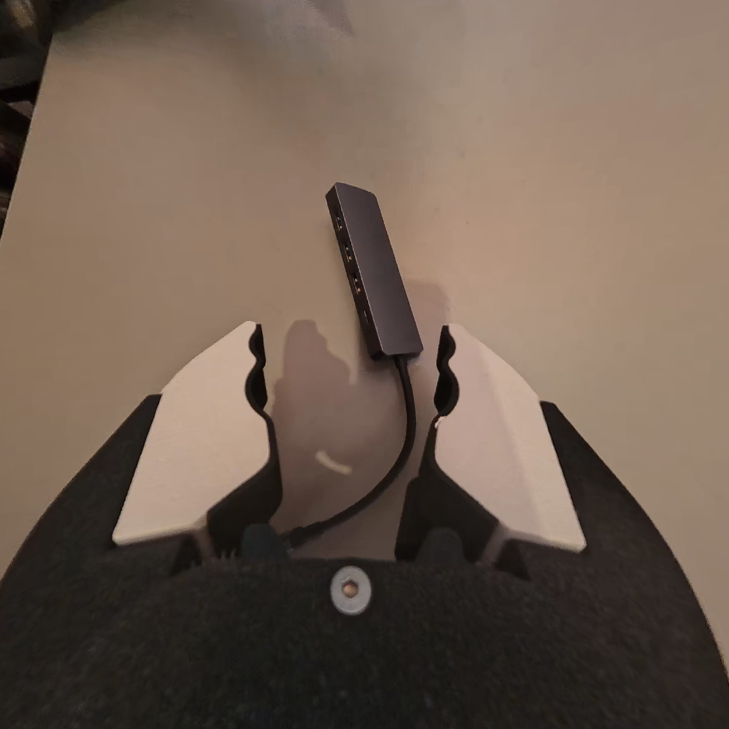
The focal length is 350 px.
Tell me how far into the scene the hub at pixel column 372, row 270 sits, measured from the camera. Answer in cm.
Roughly 18 centimeters.
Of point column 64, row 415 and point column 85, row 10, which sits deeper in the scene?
Point column 85, row 10.
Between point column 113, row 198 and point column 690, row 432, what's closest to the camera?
Point column 690, row 432.
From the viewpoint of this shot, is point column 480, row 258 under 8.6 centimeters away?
Nope.
